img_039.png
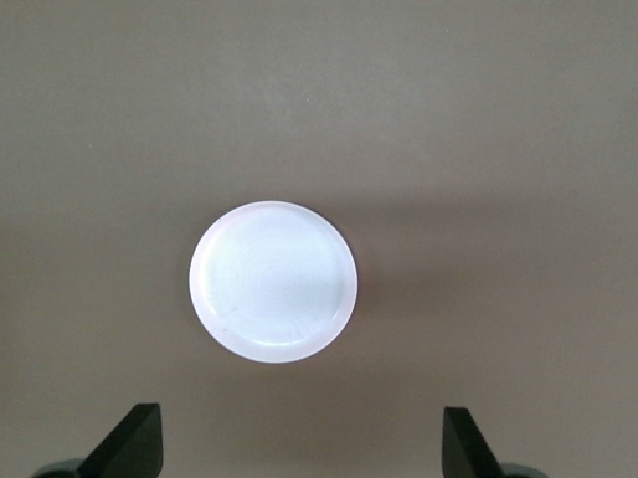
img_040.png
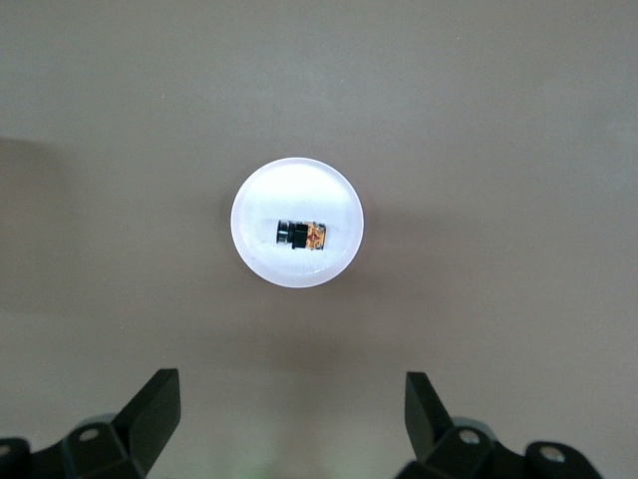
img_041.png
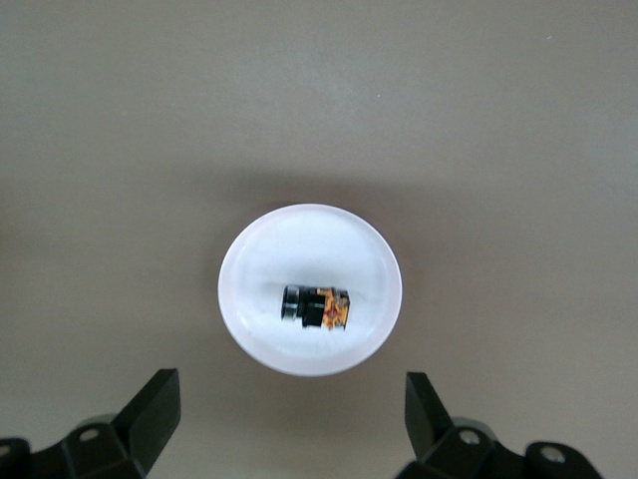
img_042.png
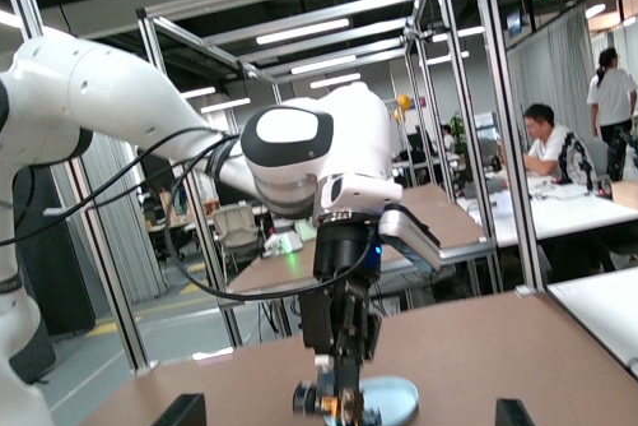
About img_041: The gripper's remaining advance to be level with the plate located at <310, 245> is 234 mm.
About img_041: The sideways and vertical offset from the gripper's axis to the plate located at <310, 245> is 2 mm to the right and 29 mm up.
